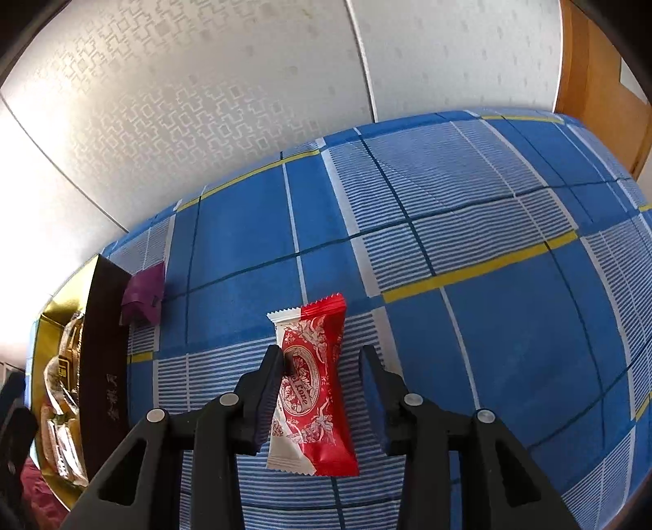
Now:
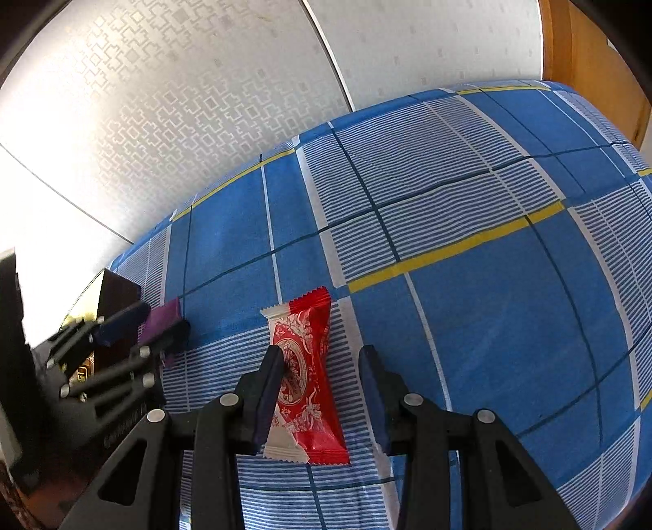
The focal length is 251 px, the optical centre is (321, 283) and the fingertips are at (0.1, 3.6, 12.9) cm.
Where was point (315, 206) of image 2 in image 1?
[345, 211]
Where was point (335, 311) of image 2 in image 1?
[368, 322]
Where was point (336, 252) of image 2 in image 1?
[369, 261]
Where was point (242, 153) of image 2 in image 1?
[258, 149]
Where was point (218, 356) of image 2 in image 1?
[229, 363]
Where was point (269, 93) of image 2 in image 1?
[296, 91]
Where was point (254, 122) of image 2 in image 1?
[277, 118]
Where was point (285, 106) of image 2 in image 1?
[310, 106]
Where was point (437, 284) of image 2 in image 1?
[470, 300]
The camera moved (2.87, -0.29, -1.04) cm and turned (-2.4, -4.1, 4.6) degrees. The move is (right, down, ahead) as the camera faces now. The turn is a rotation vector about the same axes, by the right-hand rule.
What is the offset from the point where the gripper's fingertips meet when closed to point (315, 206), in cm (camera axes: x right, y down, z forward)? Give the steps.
In image 1: (345, 211)
Lens distortion: small
With the camera's turn undone = (345, 211) rotated by (2.4, 4.1, -4.6) degrees = (357, 196)
Disparity in x = 357 - 315 = 42 px
Pixels from centre = 357 - 321 = 36 px
Depth = (focal length * move right - pixels from centre * move ahead) / disparity = (251 * 2.87 - 36 * (-1.04)) / 42 = (720.37 - (-37.44)) / 42 = 757.81 / 42 = 18.0 cm
Right of the camera: about -0.4 cm
Down from the camera: about -5.8 cm
Offset = (right, down, depth) - fingertips = (-0.4, -5.8, 18.0) - (0.1, 3.6, 12.9) = (-0.5, -9.4, 5.1) cm
Would closing now pinch that exact spot? no
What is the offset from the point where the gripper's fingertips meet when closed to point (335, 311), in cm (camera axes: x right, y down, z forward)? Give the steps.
In image 1: (368, 322)
Lens distortion: small
With the camera's turn undone = (368, 322) rotated by (2.4, 4.1, -4.6) degrees = (389, 307)
Disparity in x = 389 - 335 = 54 px
Pixels from centre = 389 - 321 = 68 px
Depth = (focal length * move right - pixels from centre * move ahead) / disparity = (251 * 2.87 - 68 * (-1.04)) / 54 = (720.37 - (-70.72)) / 54 = 791.09 / 54 = 14.6 cm
Right of the camera = (x - centre x) * depth / focal length = (335 - 321) * 14.6 / 251 = 0.8 cm
Down from the camera = (y - centre y) * depth / focal length = (311 - 283) * 14.6 / 251 = 1.6 cm
Offset = (right, down, depth) - fingertips = (0.8, 1.6, 14.6) - (0.1, 3.6, 12.9) = (0.7, -2.0, 1.7) cm
Would closing now pinch that exact spot? no
